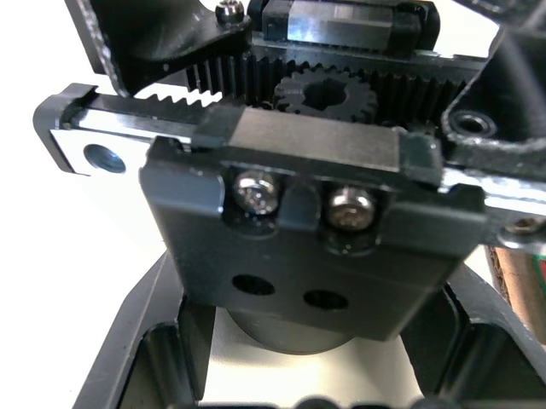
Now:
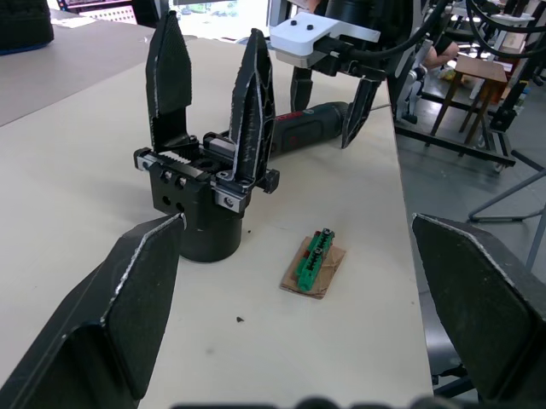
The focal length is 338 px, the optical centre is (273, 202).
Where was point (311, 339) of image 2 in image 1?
out of view
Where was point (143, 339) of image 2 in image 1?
on the gripper
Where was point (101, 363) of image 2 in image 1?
on the gripper
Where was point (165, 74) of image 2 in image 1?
out of view
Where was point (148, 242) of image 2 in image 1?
on the gripper
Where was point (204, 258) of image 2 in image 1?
[326, 348]
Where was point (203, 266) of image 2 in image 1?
[323, 361]
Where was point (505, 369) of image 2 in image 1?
on the gripper
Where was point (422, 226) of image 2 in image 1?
on the gripper
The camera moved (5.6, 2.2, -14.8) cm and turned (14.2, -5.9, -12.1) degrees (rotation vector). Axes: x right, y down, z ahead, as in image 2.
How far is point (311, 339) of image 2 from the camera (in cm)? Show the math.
Match in image 1: out of view, so can't triangulate
Depth by eye ~ 18.5 cm
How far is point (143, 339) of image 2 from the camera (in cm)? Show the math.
Match in image 1: it moves with the camera, so can't triangulate
Depth by eye ~ 7.0 cm
